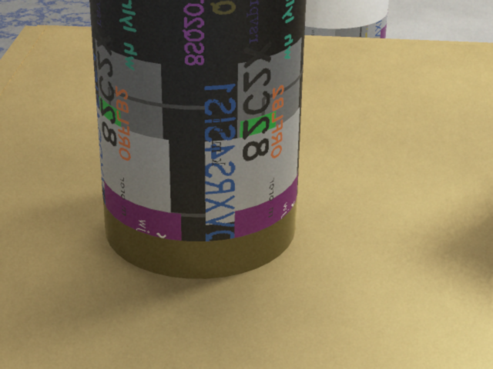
the surface at (396, 16) depth beyond the surface at (200, 313) - 74 cm
range to the surface at (365, 252) - 35 cm
camera proximity the surface at (449, 330) vs the surface at (11, 11) - the surface at (449, 330)
the surface at (122, 324) depth value - 31 cm
depth of the surface at (378, 34) - 63 cm
real distance the surface at (449, 330) to the surface at (396, 16) - 78 cm
